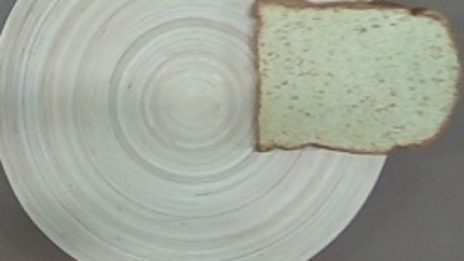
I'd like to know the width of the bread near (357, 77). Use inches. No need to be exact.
approx. 5 inches
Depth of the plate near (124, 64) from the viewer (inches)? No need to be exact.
approx. 21 inches
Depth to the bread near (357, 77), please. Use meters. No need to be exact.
approx. 0.50 meters
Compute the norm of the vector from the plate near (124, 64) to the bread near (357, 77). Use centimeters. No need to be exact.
approx. 17 centimeters
